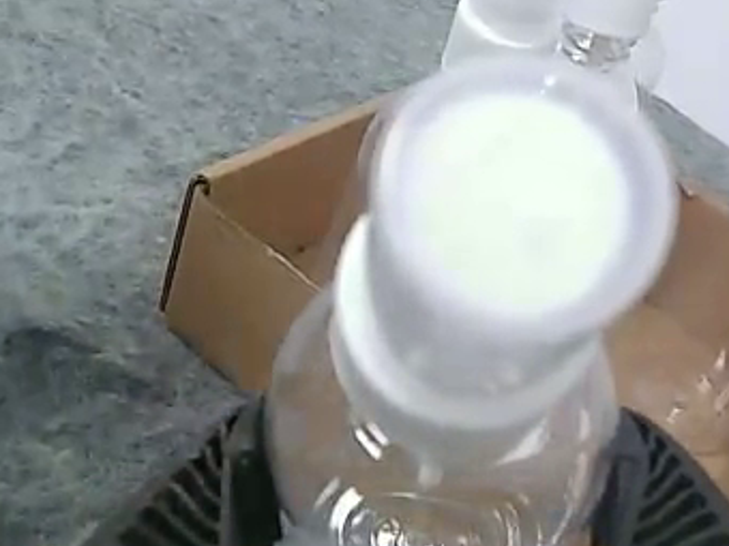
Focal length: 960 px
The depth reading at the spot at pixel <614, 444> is 4.6 in.
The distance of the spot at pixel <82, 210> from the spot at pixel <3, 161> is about 1.1 in.
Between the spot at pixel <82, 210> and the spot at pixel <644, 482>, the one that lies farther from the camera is the spot at pixel <82, 210>.
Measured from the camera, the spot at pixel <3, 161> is 11.7 in away.
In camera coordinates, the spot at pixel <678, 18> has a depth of 18.1 in.
